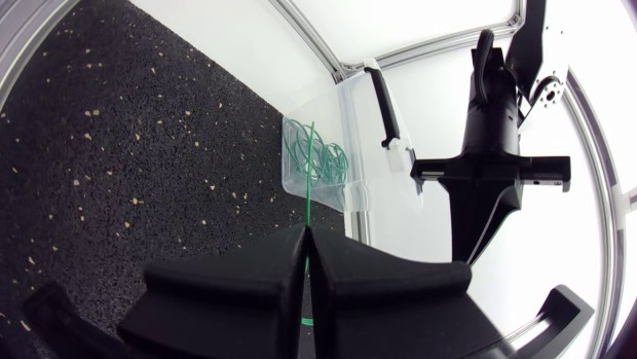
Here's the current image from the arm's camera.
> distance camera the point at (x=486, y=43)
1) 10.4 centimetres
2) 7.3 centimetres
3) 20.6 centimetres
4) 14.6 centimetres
4
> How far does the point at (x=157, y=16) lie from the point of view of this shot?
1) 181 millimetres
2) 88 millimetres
1
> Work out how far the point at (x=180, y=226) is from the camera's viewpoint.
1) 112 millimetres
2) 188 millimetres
2
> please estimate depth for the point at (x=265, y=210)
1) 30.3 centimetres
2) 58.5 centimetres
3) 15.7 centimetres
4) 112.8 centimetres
1
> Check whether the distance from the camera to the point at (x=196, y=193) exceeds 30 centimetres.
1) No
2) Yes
1
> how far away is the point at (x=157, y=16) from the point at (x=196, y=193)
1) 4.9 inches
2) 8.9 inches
2
